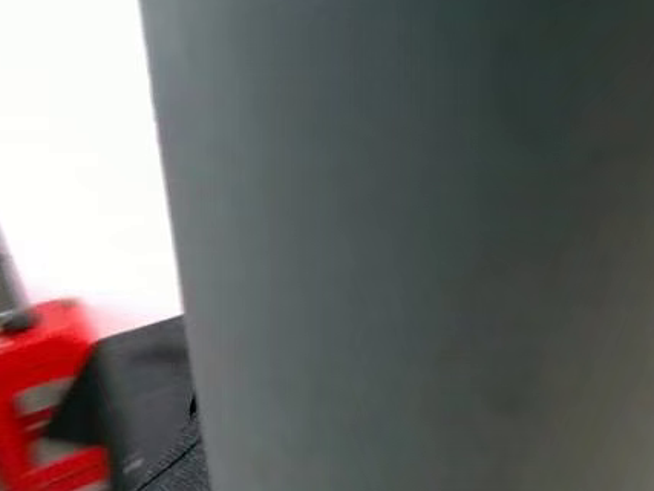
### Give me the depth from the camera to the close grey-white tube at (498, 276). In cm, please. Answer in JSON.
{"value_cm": 4.1}

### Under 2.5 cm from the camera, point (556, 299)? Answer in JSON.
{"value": false}

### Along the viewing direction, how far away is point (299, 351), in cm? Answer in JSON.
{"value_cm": 4.8}

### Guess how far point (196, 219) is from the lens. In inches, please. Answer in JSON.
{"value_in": 2.0}

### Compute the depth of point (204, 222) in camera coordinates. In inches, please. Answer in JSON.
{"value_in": 2.0}

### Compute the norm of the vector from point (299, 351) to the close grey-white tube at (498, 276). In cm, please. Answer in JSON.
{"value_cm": 1.6}

